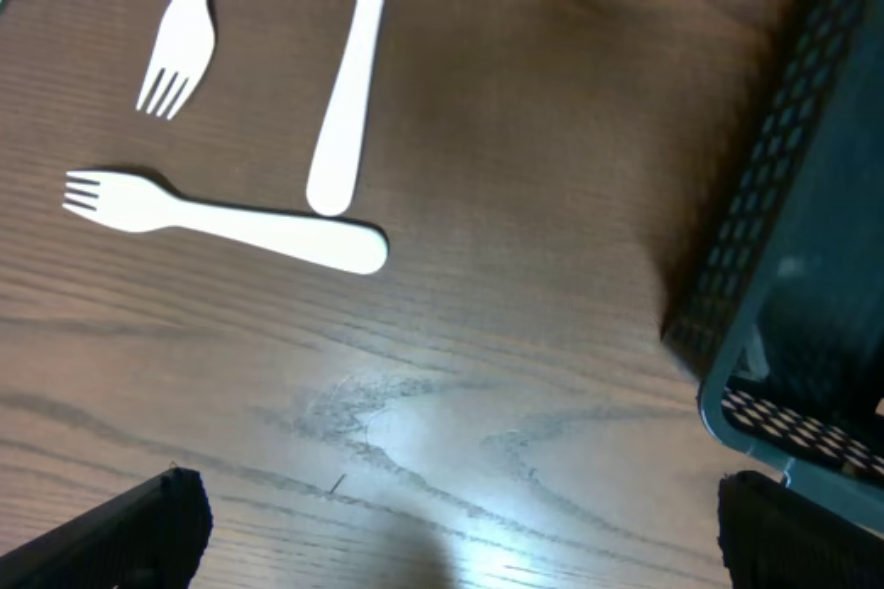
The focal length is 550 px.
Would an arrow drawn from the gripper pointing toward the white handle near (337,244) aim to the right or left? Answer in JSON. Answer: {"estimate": "left"}
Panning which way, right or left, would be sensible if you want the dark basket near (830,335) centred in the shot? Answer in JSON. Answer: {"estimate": "right"}
